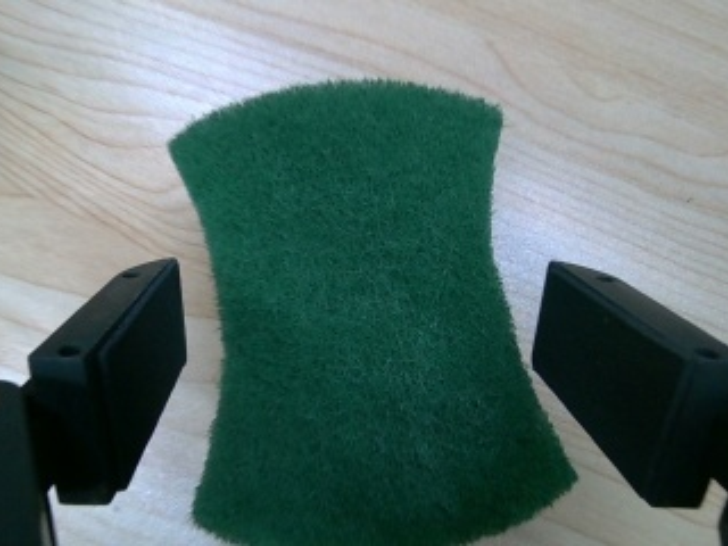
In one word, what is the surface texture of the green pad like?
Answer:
Fuzzy
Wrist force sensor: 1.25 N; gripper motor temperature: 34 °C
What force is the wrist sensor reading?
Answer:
1.25 N
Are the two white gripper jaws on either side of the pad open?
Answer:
The jaws are apart, but they are black, not white.
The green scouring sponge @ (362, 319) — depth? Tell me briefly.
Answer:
About 96 millimetres.
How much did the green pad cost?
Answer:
The photo doesn't show what the green pad cost, so I can't tell.
